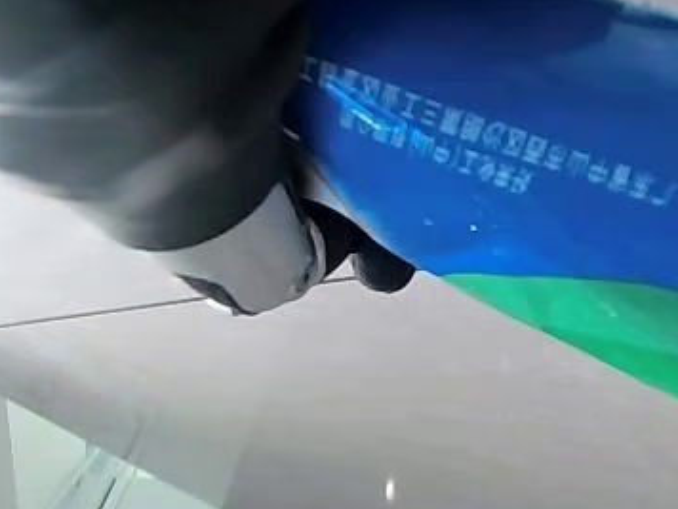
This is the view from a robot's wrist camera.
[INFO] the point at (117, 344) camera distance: 1.177m
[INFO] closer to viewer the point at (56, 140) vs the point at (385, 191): The point at (56, 140)
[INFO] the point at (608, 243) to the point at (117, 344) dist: 1.191m
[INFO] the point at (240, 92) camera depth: 0.082m
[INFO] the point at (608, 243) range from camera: 0.083m
